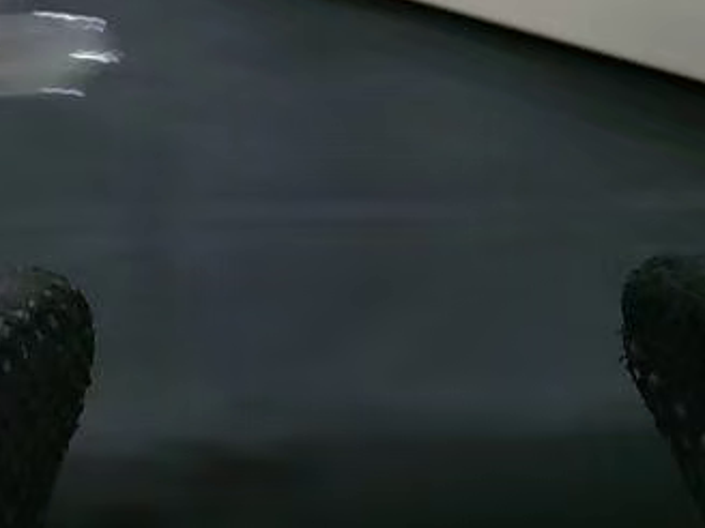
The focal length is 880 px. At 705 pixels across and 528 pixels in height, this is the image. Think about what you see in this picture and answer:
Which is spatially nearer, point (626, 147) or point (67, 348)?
point (67, 348)

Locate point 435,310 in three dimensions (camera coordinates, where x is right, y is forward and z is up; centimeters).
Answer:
(2.0, 21.3, -1.1)

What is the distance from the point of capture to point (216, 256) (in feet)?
0.733

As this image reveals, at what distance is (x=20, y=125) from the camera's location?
10.25 inches

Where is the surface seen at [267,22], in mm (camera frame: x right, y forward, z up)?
(-31, 313, 88)

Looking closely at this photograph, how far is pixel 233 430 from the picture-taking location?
0.618ft

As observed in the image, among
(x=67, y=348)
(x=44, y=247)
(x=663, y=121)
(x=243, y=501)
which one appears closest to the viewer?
(x=67, y=348)

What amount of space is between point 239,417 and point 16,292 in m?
0.108

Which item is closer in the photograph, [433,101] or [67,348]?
[67,348]

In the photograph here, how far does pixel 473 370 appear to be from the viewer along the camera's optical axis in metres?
0.201

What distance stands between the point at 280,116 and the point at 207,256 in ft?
0.216

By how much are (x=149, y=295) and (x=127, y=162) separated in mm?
56

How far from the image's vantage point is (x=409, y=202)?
0.794 ft

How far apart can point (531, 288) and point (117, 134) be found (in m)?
0.130

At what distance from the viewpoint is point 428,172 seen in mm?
252

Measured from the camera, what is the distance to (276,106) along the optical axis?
27.4cm

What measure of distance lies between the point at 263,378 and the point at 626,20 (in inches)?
6.88

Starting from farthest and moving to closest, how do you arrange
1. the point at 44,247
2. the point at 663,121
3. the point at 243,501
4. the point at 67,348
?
1. the point at 663,121
2. the point at 44,247
3. the point at 243,501
4. the point at 67,348

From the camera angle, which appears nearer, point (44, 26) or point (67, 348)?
point (67, 348)

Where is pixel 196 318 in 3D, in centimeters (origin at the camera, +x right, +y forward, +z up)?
(-3.7, 20.8, -1.3)

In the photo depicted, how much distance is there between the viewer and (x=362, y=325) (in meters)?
0.209

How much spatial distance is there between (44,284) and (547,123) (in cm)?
20.7

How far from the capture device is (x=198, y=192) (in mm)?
241
